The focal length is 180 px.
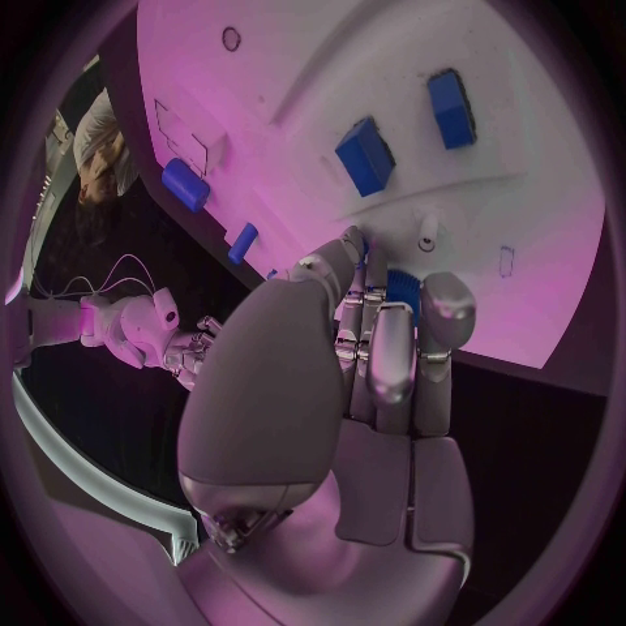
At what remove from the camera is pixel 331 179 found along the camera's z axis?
0.092m

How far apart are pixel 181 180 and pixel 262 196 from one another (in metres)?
0.114

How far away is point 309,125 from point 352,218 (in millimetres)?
60

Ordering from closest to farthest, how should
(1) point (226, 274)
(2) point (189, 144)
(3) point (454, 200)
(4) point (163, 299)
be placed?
(3) point (454, 200) → (2) point (189, 144) → (4) point (163, 299) → (1) point (226, 274)

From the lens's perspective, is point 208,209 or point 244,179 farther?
point 208,209

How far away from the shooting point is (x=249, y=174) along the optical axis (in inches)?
5.22

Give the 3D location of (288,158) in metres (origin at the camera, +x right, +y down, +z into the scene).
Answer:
(-0.017, -0.080, 0.096)

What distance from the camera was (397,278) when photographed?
0.424 feet

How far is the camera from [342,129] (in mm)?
63

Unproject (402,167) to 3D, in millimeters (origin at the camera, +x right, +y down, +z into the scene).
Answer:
(39, -52, 63)

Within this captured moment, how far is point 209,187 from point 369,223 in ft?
0.661

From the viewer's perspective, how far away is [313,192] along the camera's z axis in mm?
109

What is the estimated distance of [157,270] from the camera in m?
0.586

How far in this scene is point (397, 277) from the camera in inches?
5.11

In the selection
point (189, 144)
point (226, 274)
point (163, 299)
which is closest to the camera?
point (189, 144)

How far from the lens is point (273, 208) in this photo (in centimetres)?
15.8

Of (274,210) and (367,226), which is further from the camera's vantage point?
(274,210)

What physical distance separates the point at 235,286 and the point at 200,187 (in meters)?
0.580

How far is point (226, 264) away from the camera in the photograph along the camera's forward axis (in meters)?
0.564

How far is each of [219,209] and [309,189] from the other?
0.180 metres

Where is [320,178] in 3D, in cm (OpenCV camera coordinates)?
(0.3, -6.6, 9.5)

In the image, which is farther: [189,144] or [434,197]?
[189,144]

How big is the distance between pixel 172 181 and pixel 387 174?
9.15 inches
